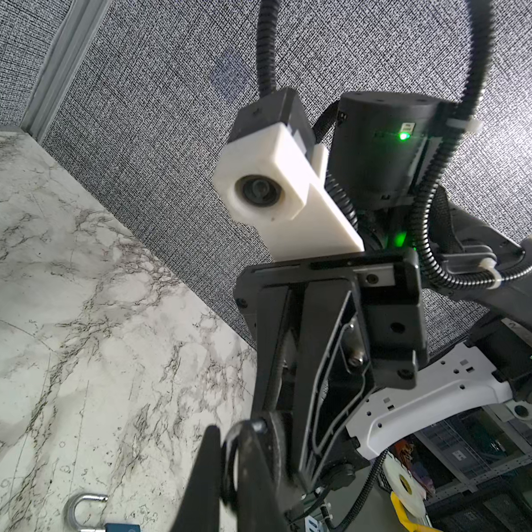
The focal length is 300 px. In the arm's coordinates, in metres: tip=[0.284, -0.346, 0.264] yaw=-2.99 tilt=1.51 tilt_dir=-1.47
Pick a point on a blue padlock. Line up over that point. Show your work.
Blue padlock: pixel (99, 497)
Going straight down, the gripper lands at: (223, 444)
Gap right in the picture: about 0.063 m (measured parallel to the ground, though from here the point appears left of the landing spot)
Gap up in the picture: about 0.092 m (measured parallel to the ground, though from here the point appears below the landing spot)
Picture right, in the arm's axes = (cos(yaw), sin(yaw)) = (cos(-2.99), sin(-2.99)) = (-0.989, -0.151)
Picture up, in the arm's axes = (-sin(yaw), cos(yaw)) = (0.151, -0.989)
Move = gap right * picture right + gap up * picture up = 0.063 * (-0.989, -0.151) + 0.092 * (0.151, -0.989) = (-0.048, -0.101) m
New position = tip + move = (0.284, -0.346) + (-0.048, -0.101) = (0.236, -0.447) m
Distance to move = sqrt((-0.048)^2 + (-0.101)^2) = 0.112 m
Already lined up (within 0.02 m)? 0.112 >= 0.02, so no
